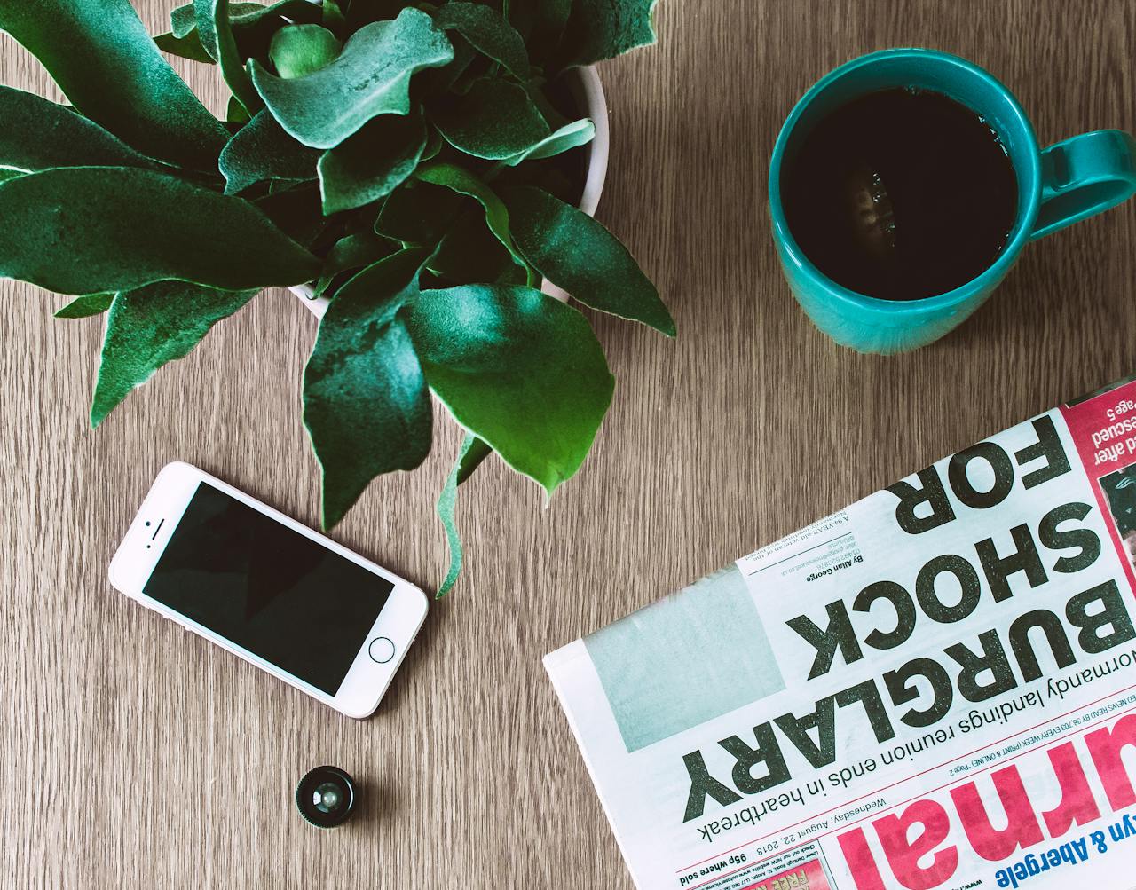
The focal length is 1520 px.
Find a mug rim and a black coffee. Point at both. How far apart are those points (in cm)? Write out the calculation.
Mug rim: at (925, 301), depth ≈ 50.8 cm
Black coffee: at (901, 195), depth ≈ 55.3 cm
Difference across the image ≈ 4.3 cm
Depth difference = 55.3 − 50.8 = 4.5 cm
Distance = √(difference across the image² + depth difference²) = √(4.3² + 4.5²) = 6.2 cm
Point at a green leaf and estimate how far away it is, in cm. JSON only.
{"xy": [367, 384], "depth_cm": 43.9}
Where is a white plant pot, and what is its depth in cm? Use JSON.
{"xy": [593, 175], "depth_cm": 52.5}
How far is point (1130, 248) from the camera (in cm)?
59.6
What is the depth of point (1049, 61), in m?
0.597
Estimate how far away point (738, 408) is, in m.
0.613
